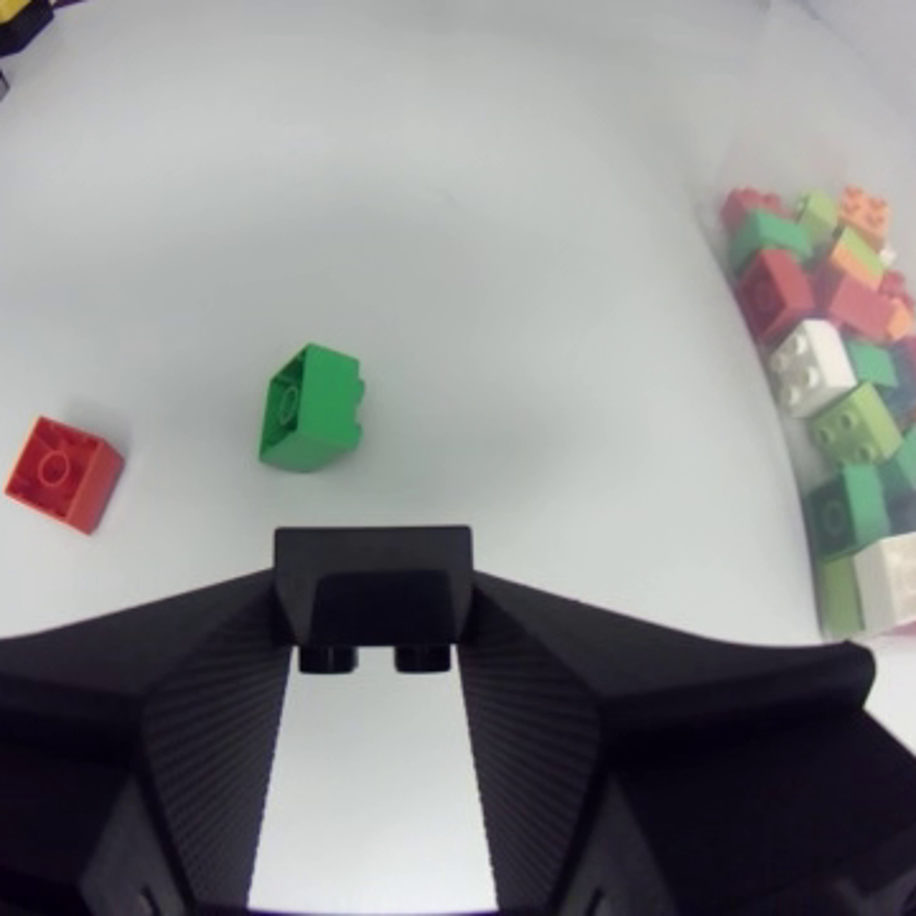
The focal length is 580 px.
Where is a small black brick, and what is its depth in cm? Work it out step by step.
Location: (372, 614)
Edge pixels: (374, 527), (374, 645)
Size in pixels = 645 - 527 = 118 px
Physical size: about 2.0 cm
Depth = focal length * physical size / size in pixels = 580 * 2.0 / 118 = 9.8 cm
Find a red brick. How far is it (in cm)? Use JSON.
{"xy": [62, 471], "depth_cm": 18.5}
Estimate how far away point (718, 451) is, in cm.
20.5
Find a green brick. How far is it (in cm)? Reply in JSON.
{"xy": [311, 410], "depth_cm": 17.4}
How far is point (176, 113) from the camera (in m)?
0.289
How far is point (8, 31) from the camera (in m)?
0.329
